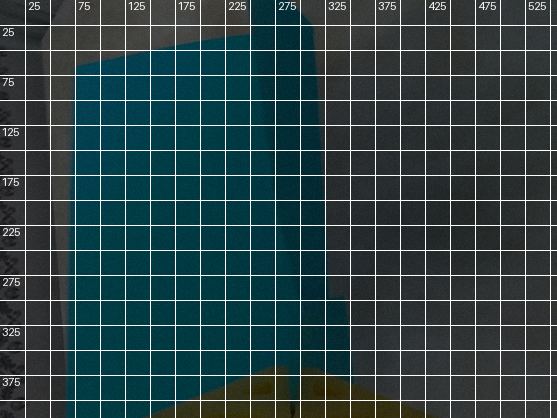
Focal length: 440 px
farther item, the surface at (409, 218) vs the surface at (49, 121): surface at (49, 121)
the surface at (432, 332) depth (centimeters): 16.5
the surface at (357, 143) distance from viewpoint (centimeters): 19.3
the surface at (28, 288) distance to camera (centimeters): 48.9
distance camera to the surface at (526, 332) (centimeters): 14.0
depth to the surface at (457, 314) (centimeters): 15.8
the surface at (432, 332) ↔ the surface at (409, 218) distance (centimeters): 4.5
